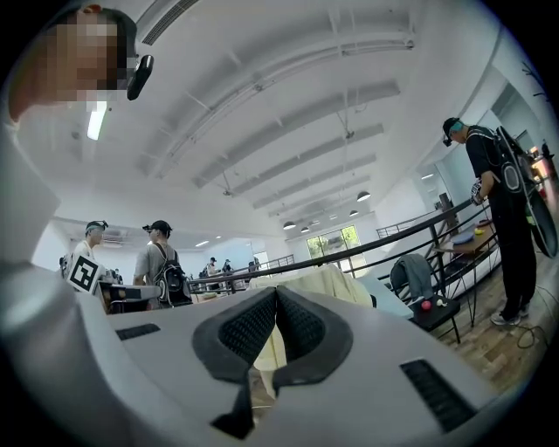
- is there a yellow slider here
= No
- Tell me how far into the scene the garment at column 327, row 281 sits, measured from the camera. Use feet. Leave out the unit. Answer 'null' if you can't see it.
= 1.1
